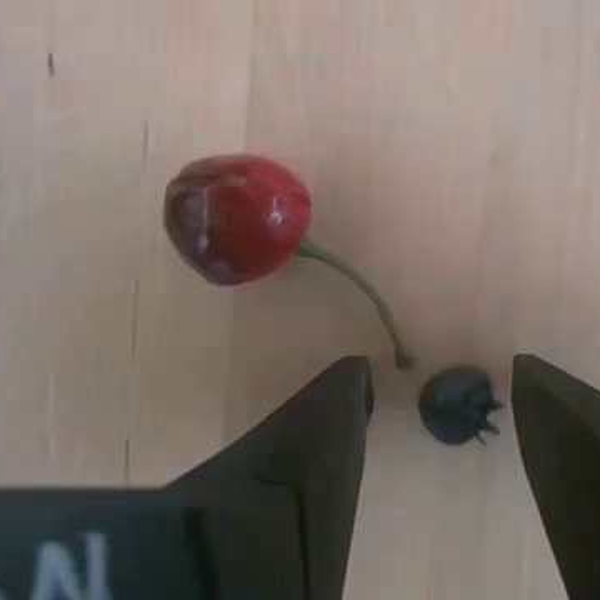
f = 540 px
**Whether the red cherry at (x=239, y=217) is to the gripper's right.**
No.

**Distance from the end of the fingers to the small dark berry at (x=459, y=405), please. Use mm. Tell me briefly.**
Measured at the fingertips, my distance to the small dark berry at (x=459, y=405) is 6 millimeters.

